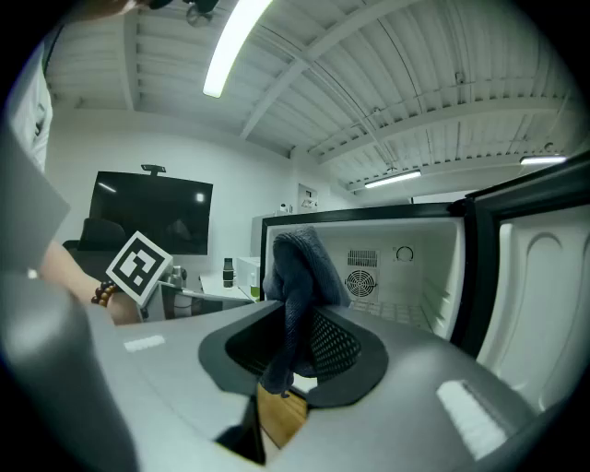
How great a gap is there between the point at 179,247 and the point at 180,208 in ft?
1.193

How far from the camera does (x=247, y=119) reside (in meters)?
1.612

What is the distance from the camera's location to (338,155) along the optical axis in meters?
2.333

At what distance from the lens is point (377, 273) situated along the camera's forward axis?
0.366 meters

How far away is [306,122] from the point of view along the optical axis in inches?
69.87

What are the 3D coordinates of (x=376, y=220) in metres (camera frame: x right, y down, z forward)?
(0.119, -0.019, 0.199)

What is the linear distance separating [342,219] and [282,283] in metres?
0.167

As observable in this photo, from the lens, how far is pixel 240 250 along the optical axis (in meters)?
1.760

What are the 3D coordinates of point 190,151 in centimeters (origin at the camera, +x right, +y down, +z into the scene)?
(-141.0, -105.3, 137.3)

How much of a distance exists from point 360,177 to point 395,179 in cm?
107.3

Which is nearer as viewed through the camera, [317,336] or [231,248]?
[317,336]

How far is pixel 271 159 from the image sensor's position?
7.127 feet

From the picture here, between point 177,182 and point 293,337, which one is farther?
point 177,182

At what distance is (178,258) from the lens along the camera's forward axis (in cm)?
125.7

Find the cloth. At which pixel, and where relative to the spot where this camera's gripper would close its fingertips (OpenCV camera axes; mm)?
(300, 268), offset (8, -29, -14)

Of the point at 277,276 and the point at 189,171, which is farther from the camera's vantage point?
the point at 189,171

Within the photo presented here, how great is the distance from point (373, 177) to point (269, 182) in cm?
279.4

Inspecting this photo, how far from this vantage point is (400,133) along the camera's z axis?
149.0 cm
